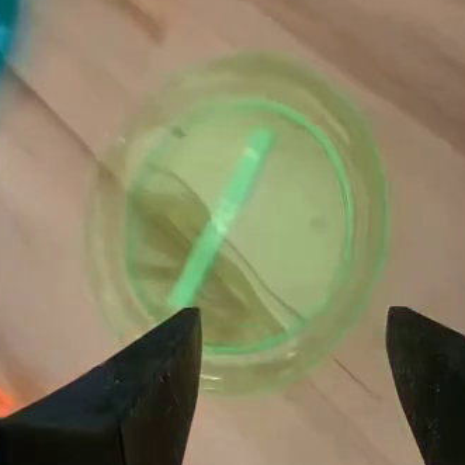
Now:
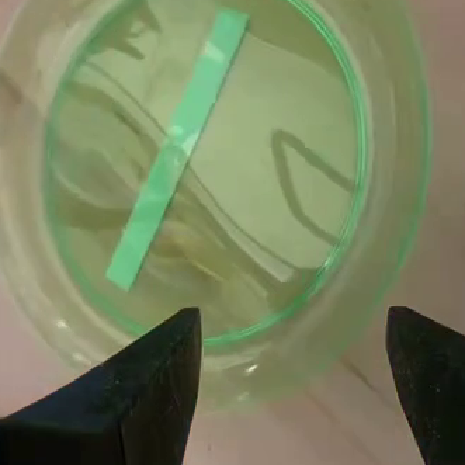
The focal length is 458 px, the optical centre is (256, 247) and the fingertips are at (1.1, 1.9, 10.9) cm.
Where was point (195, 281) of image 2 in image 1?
[229, 308]
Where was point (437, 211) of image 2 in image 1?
[396, 272]
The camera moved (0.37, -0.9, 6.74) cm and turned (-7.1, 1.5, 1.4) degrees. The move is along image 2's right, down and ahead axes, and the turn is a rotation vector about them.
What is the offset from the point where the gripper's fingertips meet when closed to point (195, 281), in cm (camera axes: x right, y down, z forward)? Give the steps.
Match in image 1: (229, 308)
Lens distortion: small
With the camera's turn undone = (229, 308) rotated by (7.1, -1.5, -1.4) degrees = (218, 252)
Disparity in y = 252 − 281 = -29 px
Pixels from centre = 252 − 247 = 5 px
Depth = (focal length × move down − pixels from centre × move ahead) ÷ disparity = (458 × (-0.9) − 5 × 6.74) ÷ (-29) = (-412.2 − 33.7) ÷ (-29) = -445.9 ÷ (-29) = 15.4 cm
Right of the camera = (x − centre x) × depth ÷ focal length = (195 − 256) × 15.4 ÷ 458 = -2.1 cm
Down from the camera = (y − centre y) × depth ÷ focal length = (281 − 247) × 15.4 ÷ 458 = 1.1 cm
Offset = (right, down, depth) − fingertips = (-2.1, 1.1, 15.4) − (1.1, 1.9, 10.9) = (-3.2, -0.8, 4.5) cm
Is that point where the fingertips would close? no
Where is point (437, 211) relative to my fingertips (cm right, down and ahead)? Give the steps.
Match in image 1: (396, 272)
Lens distortion: small
With the camera's turn undone = (396, 272) rotated by (7.1, -1.5, -1.4) degrees = (383, 212)
Disparity in x = 383 − 437 = -54 px
Pixels from centre = 383 − 256 = 127 px
Depth = (focal length × move right − pixels from centre × move ahead) ÷ disparity = (458 × 0.37 − 127 × 6.74) ÷ (-54) = (169.46 − 855.98) ÷ (-54) = -686.52 ÷ (-54) = 12.7 cm
Right of the camera = (x − centre x) × depth ÷ focal length = (437 − 256) × 12.7 ÷ 458 = 5.0 cm
Down from the camera = (y − centre y) × depth ÷ focal length = (211 − 247) × 12.7 ÷ 458 = -1.0 cm
Offset = (right, down, depth) − fingertips = (5.0, -1.0, 12.7) − (1.1, 1.9, 10.9) = (3.9, -2.9, 1.8) cm
Is that point where the fingertips would close? no
